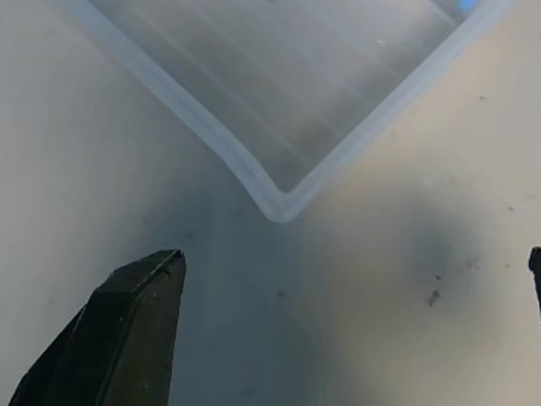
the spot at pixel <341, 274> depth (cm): 17.7
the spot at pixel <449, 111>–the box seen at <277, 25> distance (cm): 6.6
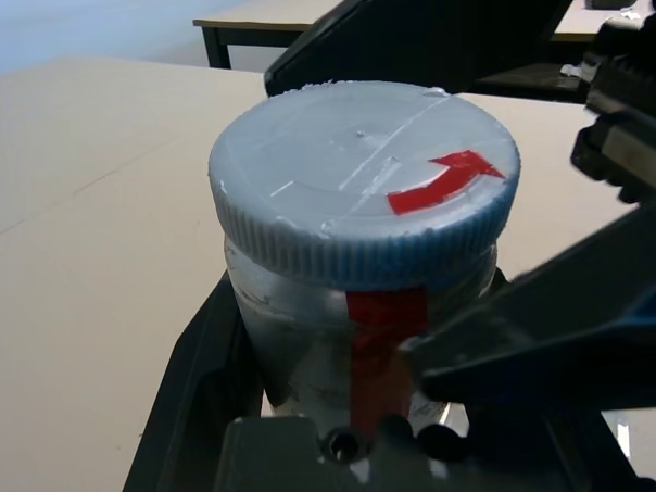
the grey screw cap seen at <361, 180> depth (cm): 6.6
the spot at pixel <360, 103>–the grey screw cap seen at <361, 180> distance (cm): 2.4
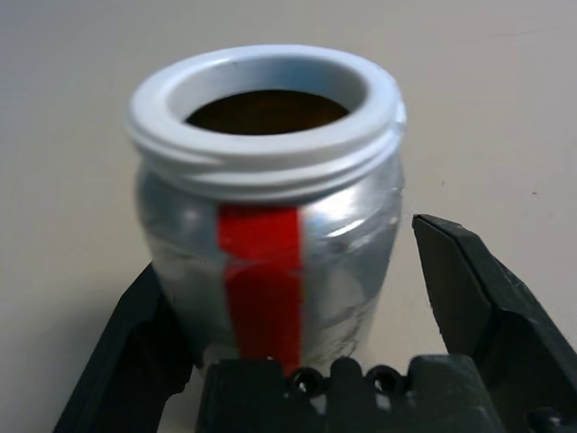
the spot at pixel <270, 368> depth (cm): 6.6
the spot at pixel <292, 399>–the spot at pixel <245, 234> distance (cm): 3.2
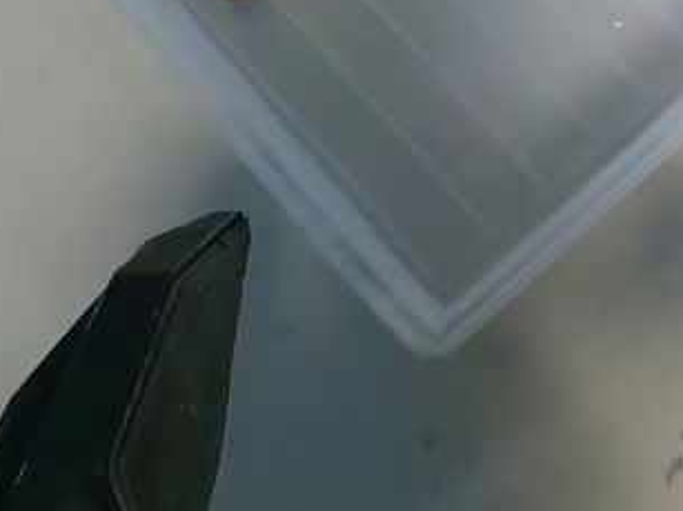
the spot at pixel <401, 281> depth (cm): 17.1
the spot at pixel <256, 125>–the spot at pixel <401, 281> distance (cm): 4.5
